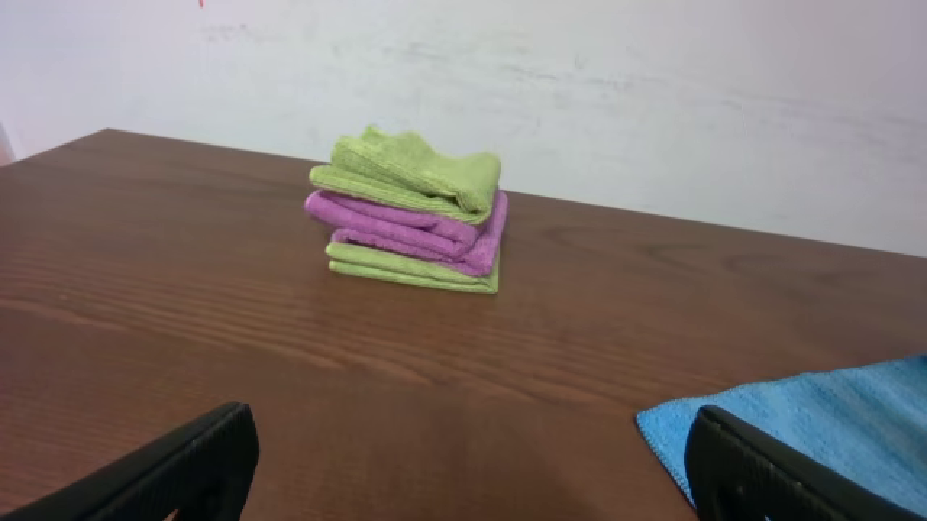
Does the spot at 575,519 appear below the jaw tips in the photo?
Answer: yes
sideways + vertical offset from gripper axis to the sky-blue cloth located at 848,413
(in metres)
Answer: 0.284 m right, then 0.182 m down
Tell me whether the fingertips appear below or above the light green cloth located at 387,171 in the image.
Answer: below
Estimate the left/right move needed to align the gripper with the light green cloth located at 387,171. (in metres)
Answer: 0.066 m left
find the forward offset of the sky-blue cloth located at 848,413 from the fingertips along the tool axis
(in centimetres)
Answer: 19.1 cm
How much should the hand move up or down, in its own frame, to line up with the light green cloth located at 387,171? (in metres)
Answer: 0.032 m down
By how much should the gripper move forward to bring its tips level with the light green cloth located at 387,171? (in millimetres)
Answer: 311 mm
